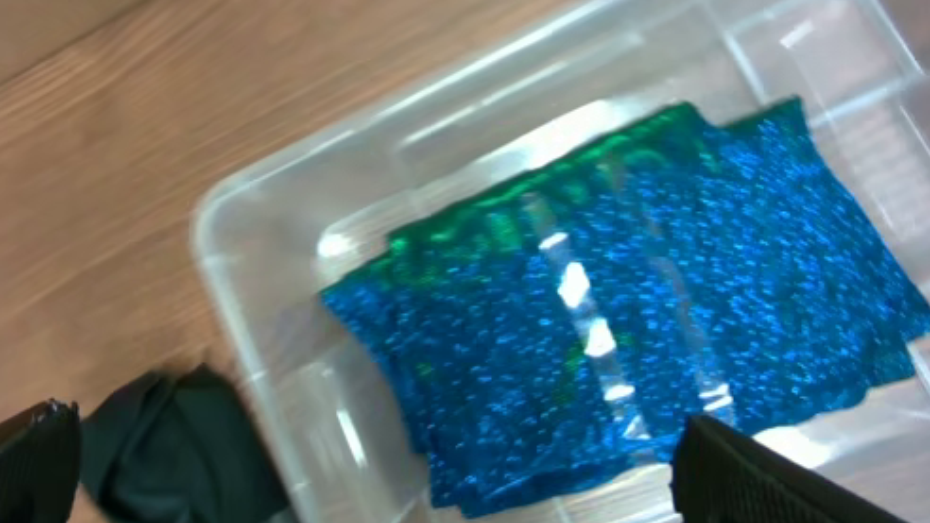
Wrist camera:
Operator: Range to the black garment near (x=178, y=476)?
Robot: 38.3cm.
Operator: From the jaws, how far left or right is the black garment near (x=178, y=476)?
Robot: From here, 12.2cm to the left.
Operator: how much do i slide the jaws over and up or down so they're lined up on the container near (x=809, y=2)
Robot: It needs 25.0cm to the right and 3.2cm up.
Operator: Forward distance along the gripper's pointing direction, fingertips to the container?
Robot: Around 29.9cm forward.
